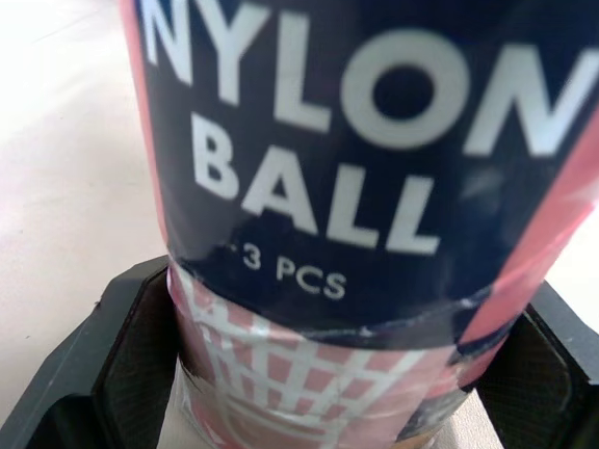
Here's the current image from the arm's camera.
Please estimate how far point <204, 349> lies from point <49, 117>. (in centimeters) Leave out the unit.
16.4
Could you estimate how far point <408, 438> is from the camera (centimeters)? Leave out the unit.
6.7
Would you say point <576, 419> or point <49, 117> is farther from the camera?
point <49, 117>
